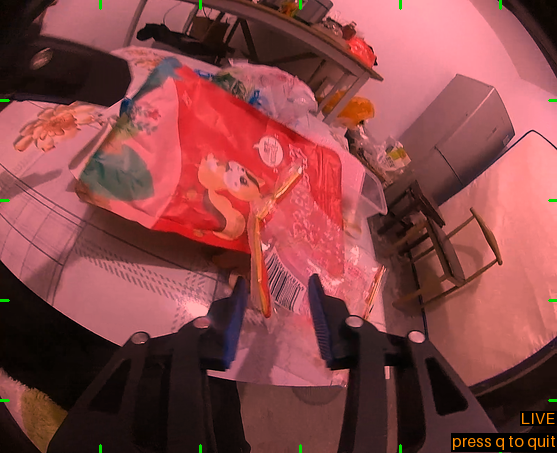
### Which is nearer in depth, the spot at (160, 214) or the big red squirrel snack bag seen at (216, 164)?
Should be the spot at (160, 214).

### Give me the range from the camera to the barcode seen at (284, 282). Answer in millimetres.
The depth is 146 mm.

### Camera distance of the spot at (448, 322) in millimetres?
It's 963 mm away.

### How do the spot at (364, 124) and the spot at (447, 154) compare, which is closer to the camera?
The spot at (447, 154) is closest.

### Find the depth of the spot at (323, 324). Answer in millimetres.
It's 82 mm away.

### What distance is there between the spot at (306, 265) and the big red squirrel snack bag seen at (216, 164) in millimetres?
Roughly 103 mm.

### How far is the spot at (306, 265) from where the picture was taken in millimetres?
Somewhere near 166 mm.

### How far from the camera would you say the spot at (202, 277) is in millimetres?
Looks like 137 mm.

